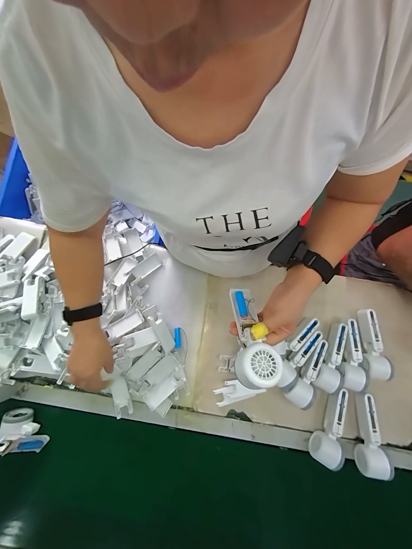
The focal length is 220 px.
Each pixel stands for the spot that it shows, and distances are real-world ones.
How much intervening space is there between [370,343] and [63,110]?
716 millimetres

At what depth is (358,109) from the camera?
183 millimetres

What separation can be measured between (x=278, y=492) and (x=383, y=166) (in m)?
0.637

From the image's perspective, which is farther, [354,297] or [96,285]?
[354,297]

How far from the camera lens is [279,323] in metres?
0.326

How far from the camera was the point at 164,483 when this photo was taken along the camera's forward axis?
0.527m

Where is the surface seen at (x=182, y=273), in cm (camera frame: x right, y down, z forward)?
(-6.7, -0.3, 61.4)

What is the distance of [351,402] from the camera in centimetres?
54.6

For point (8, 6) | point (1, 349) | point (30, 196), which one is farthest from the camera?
point (30, 196)

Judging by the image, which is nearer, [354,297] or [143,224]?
[354,297]

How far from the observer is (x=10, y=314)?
50.7 centimetres

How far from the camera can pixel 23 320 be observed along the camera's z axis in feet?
1.746

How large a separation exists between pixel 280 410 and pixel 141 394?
0.341 metres

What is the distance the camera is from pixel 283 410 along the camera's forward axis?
1.764 feet

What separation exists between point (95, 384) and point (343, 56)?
541mm

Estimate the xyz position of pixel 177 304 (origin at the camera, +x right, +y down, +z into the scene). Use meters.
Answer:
(-0.077, 0.080, 0.592)

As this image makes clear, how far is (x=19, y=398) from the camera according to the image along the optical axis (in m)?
0.527

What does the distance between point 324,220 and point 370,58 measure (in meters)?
0.205

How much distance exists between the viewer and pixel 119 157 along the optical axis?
0.231m

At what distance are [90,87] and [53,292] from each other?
0.522 m

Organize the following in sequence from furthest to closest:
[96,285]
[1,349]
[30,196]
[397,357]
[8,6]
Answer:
[30,196] → [397,357] → [1,349] → [96,285] → [8,6]

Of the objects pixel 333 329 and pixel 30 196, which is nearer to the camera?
pixel 333 329

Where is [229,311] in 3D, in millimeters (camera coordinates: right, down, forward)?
(65, 99, 591)
